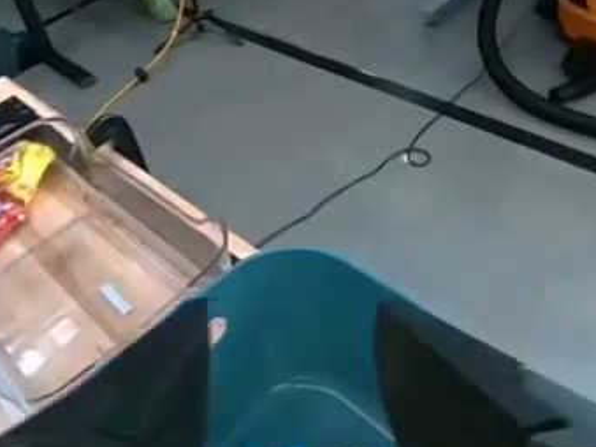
Does the spot at (408, 333) appear closer to the camera than the spot at (34, 37) in this picture?
(a) Yes
(b) No
Answer: (a)
The spot at (356, 234) or the spot at (341, 60), farther from camera?
(a) the spot at (341, 60)
(b) the spot at (356, 234)
Answer: (a)
Which one's further back, the spot at (500, 36) or the spot at (479, 395)?
(a) the spot at (479, 395)
(b) the spot at (500, 36)
Answer: (b)
Check: the spot at (102, 153) nearer than 0.8 m to camera?
(a) Yes
(b) No
Answer: (a)
Estimate the true distance between the spot at (356, 234) and the spot at (479, 395).
(a) 1.57 m
(b) 0.72 m
(c) 3.41 m
(d) 7.44 m
Answer: (a)
